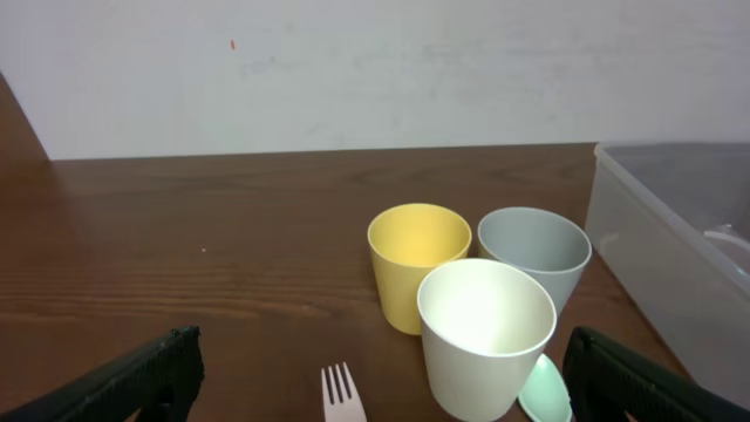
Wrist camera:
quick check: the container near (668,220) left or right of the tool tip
right
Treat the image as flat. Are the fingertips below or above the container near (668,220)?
below
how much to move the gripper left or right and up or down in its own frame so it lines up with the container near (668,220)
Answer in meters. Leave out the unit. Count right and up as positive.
0.198, -0.045
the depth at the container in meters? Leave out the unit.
0.254
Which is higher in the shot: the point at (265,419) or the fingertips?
the fingertips
